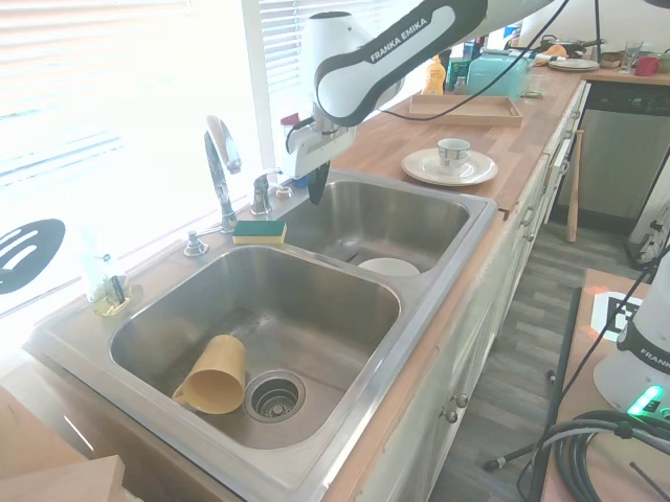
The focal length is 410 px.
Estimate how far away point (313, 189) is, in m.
0.832
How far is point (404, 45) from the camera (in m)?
0.516
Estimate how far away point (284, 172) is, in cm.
73.0
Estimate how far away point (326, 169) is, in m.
0.819
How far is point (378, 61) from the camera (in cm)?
53.5
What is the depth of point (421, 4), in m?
0.493
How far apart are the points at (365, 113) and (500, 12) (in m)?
0.201
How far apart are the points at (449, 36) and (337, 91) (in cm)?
15.7
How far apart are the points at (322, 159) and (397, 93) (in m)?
0.189
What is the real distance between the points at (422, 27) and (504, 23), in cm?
10.4
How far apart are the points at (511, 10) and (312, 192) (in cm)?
46.5
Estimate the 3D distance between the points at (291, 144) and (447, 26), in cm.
30.6
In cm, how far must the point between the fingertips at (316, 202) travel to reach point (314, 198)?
1.8
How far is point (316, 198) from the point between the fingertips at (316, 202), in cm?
2.1
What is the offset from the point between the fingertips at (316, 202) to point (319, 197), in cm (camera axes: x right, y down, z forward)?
0.7, -0.8, -1.9
